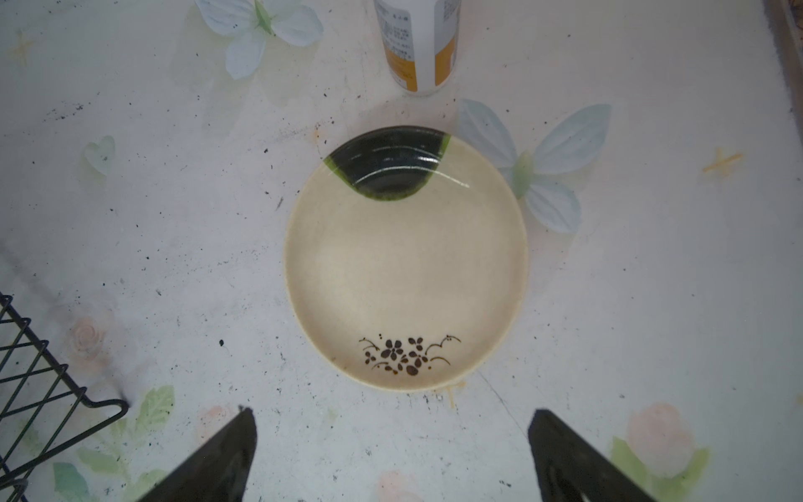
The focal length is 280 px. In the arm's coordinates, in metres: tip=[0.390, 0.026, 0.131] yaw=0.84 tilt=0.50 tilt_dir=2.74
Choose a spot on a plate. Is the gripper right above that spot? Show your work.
Plate: at (405, 243)
Where the gripper would land: (414, 349)
Offset right in the picture: about -0.006 m
Offset up in the picture: about 0.064 m
Picture right, in the arm's axes = (cos(yaw), sin(yaw)) = (cos(0.84), sin(0.84)) = (0.667, 0.745)
Picture up, in the arm's axes = (-sin(yaw), cos(yaw)) = (-0.745, 0.667)
Move = offset right * picture right + offset up * picture up = -0.006 * (0.667, 0.745) + 0.064 * (-0.745, 0.667) = (-0.052, 0.038) m
Target = tip + move = (0.390, 0.026) + (-0.052, 0.038) = (0.338, 0.064) m
Length of the move = sqrt((-0.052)^2 + 0.038^2) = 0.064 m
Lined up (within 0.02 m)? 0.064 >= 0.02, so no
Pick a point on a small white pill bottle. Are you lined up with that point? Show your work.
Small white pill bottle: at (416, 23)
Where the gripper would land: (414, 349)
Offset right in the picture: about 0.004 m
Offset up in the picture: about 0.170 m
Picture right, in the arm's axes = (cos(yaw), sin(yaw)) = (cos(0.84), sin(0.84)) = (0.667, 0.745)
Picture up, in the arm's axes = (-sin(yaw), cos(yaw)) = (-0.745, 0.667)
Move = offset right * picture right + offset up * picture up = 0.004 * (0.667, 0.745) + 0.170 * (-0.745, 0.667) = (-0.124, 0.116) m
Target = tip + move = (0.390, 0.026) + (-0.124, 0.116) = (0.266, 0.142) m
Length of the move = sqrt((-0.124)^2 + 0.116^2) = 0.170 m
Lined up (within 0.02 m)? 0.170 >= 0.02, so no
